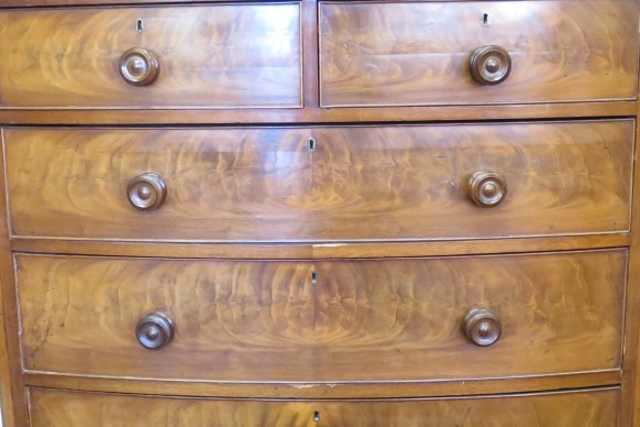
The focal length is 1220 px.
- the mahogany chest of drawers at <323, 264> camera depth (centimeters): 190.8
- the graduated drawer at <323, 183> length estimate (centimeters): 96.4
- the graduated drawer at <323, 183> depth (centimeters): 187.6
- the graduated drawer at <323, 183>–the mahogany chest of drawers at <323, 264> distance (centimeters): 13.1
